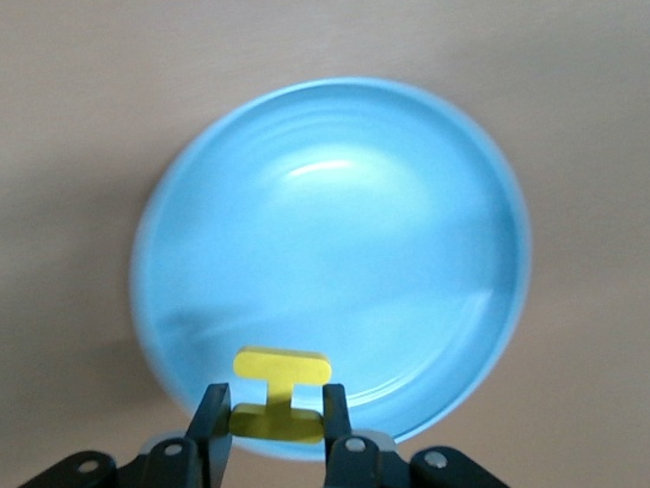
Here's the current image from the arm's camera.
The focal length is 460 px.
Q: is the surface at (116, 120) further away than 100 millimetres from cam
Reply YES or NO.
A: YES.
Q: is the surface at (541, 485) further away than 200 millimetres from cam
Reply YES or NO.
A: YES.
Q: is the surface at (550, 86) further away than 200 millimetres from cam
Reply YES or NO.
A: YES.
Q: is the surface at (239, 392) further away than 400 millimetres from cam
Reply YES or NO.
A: NO.
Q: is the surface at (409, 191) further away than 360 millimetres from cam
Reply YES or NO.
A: NO.
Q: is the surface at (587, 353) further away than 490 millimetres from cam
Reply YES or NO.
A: NO.
